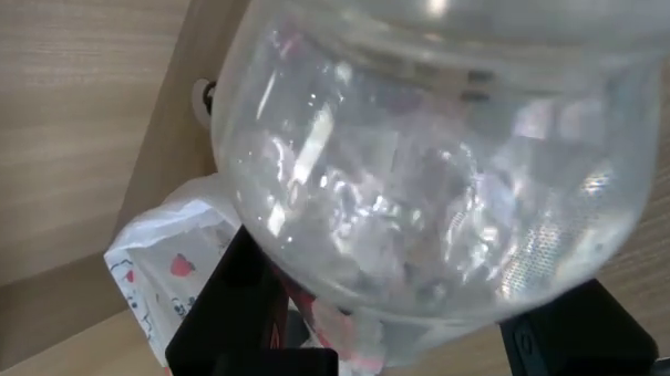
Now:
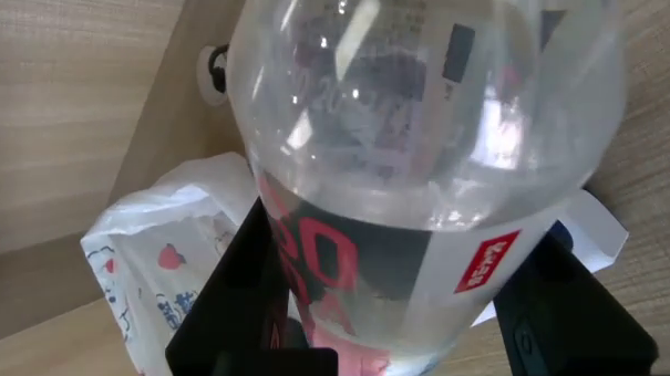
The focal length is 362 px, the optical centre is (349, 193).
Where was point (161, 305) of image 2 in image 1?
[176, 308]
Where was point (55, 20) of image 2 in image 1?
[70, 70]
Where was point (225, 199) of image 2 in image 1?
[225, 210]
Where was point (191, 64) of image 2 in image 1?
[185, 94]
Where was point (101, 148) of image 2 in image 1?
[109, 174]
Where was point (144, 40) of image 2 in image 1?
[144, 78]
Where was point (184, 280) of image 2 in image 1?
[194, 285]
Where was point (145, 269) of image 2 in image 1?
[160, 277]
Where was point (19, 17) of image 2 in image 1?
[41, 71]
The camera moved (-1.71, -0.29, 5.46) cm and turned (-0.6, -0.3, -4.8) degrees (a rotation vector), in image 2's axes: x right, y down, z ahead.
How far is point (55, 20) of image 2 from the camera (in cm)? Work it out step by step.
Same point in image 1: (70, 70)
Lens distortion: small
Without the rotation = (70, 70) rotated by (0.6, 0.3, 4.8) degrees = (83, 43)
Shift in x = 83 − 55 = 28 px
Pixels from centre = 83 − 349 = -266 px
Depth = (focal length × move right − pixels from centre × move ahead) / shift = (362 × (-1.71) − (-266) × 5.46) / 28 = (-619.02 − (-1452.36)) / 28 = 833.34 / 28 = 29.8 cm
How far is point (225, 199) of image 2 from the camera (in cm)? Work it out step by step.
Same point in image 1: (225, 210)
Lens distortion: small
Without the rotation = (225, 210) rotated by (0.6, 0.3, 4.8) degrees = (226, 196)
Shift in y = 196 − 199 = -3 px, too small to triangulate
Estimated depth ≈ 31.9 cm
